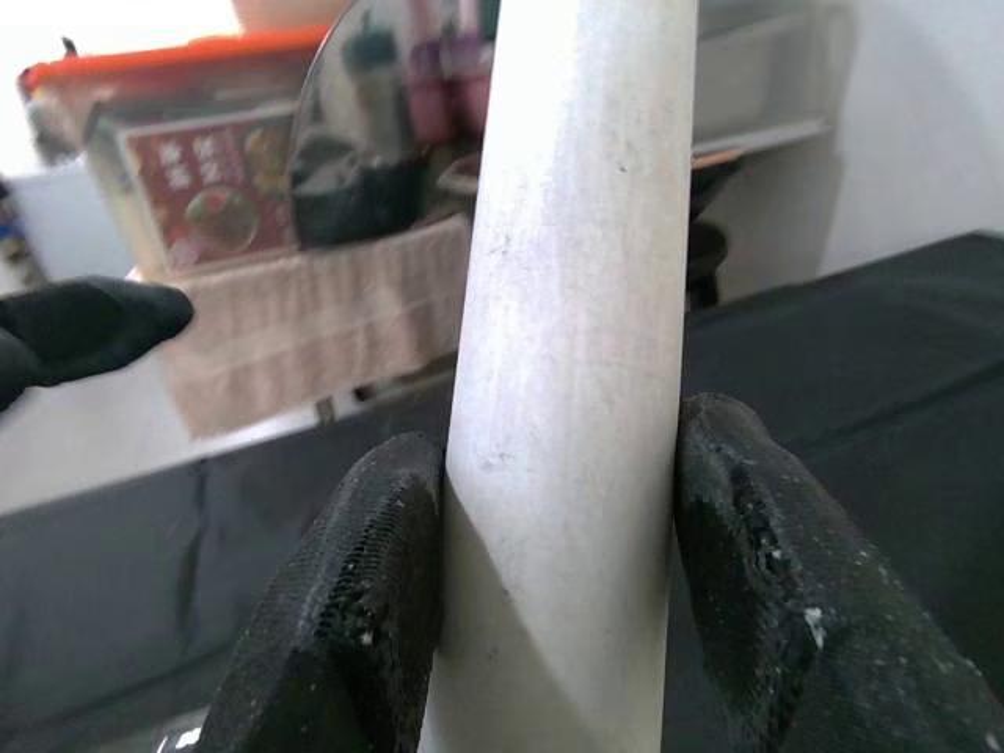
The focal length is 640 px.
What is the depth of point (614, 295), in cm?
8.2
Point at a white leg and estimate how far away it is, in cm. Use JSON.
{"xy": [562, 432], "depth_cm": 8.0}
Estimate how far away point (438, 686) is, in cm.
8.3
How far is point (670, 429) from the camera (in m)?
0.085
